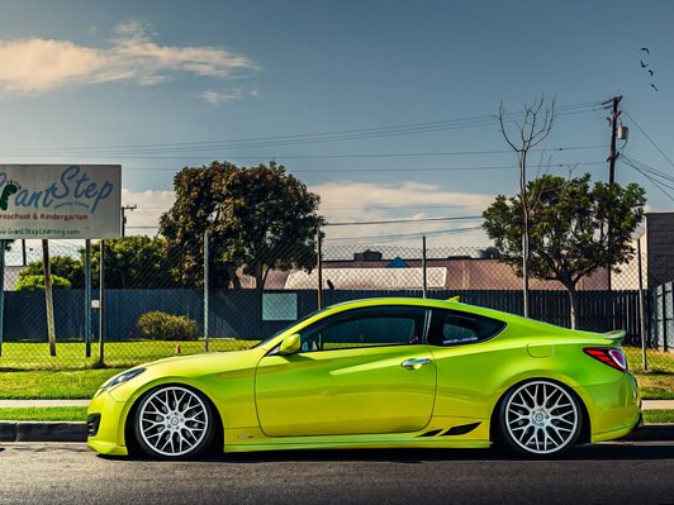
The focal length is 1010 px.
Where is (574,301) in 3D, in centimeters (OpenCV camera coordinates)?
(746, 155, 3162)

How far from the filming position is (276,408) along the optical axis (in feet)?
27.3

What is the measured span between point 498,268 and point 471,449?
51.0 m

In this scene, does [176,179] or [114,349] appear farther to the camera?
[176,179]

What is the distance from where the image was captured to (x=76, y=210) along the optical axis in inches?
824

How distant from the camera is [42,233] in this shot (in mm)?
21039

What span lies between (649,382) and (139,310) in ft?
83.8

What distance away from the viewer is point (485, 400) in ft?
27.4

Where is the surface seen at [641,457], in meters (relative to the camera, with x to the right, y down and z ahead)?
(2.60, 1.75, 8.59)

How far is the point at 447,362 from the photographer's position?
842cm

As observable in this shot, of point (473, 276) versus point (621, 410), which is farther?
point (473, 276)

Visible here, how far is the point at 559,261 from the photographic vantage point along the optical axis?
38.2m

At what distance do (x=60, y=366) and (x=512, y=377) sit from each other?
12627mm

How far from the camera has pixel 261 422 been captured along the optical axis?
27.3ft

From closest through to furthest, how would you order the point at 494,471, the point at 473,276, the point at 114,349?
the point at 494,471, the point at 114,349, the point at 473,276

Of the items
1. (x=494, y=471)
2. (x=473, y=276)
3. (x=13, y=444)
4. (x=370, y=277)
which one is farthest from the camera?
(x=473, y=276)

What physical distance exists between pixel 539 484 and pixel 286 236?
41.8 metres

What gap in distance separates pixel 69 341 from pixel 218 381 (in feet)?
93.1

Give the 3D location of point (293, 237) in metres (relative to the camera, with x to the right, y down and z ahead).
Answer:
(-2.13, -0.74, 48.96)

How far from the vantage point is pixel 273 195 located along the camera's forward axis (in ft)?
161

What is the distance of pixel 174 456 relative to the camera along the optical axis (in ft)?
27.4

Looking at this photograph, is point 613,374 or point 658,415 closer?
point 613,374

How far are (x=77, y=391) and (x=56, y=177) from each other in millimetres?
8098
